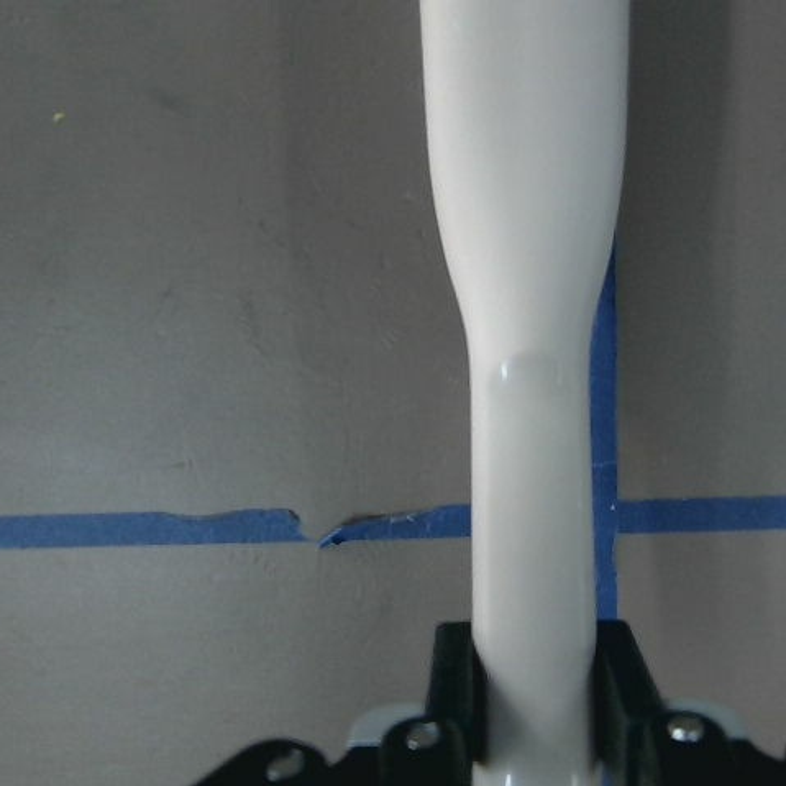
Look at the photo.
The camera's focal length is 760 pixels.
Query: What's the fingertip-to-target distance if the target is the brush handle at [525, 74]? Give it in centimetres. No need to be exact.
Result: 12cm
